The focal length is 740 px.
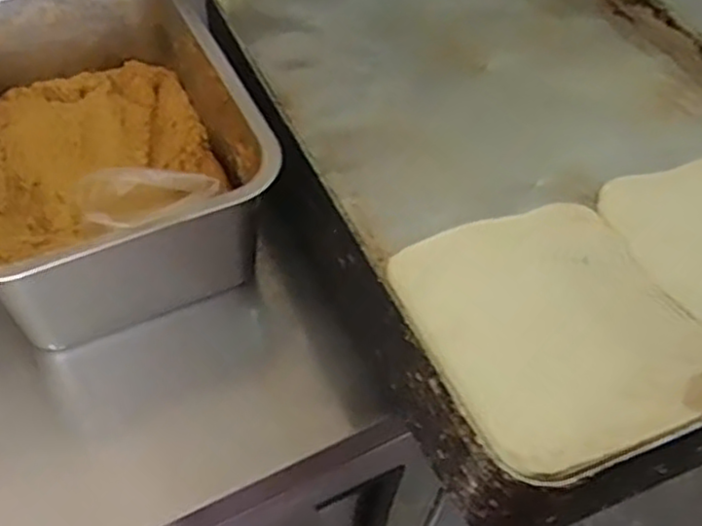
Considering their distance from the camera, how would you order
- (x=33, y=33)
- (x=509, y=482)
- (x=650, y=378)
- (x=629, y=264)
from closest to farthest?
(x=509, y=482) < (x=650, y=378) < (x=629, y=264) < (x=33, y=33)

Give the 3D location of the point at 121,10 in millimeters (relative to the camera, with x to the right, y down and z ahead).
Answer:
(-240, -265, 742)

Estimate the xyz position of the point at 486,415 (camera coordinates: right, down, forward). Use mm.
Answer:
(87, 100, 509)

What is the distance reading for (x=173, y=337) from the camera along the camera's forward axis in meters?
0.671

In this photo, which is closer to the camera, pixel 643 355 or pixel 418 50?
pixel 643 355

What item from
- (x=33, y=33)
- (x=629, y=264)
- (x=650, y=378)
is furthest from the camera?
(x=33, y=33)

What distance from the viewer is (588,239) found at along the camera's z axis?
609 mm

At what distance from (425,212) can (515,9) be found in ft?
0.968

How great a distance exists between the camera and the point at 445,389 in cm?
49.9

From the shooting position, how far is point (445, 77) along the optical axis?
708 millimetres

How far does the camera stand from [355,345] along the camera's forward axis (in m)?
0.658

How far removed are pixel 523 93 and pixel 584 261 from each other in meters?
0.205

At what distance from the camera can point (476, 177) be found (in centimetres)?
64.7

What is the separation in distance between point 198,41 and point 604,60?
40.2 cm

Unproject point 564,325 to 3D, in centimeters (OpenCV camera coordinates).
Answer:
(15.1, 4.4, 56.2)

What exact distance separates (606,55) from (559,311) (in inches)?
13.20

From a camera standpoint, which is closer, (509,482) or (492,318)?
(509,482)

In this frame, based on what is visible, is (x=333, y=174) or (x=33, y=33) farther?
(x=33, y=33)

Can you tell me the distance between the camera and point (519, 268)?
58.7 centimetres

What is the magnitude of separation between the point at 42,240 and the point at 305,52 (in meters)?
0.316

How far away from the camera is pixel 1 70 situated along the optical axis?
2.389ft

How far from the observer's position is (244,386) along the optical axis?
28.05 inches

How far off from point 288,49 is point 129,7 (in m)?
0.175
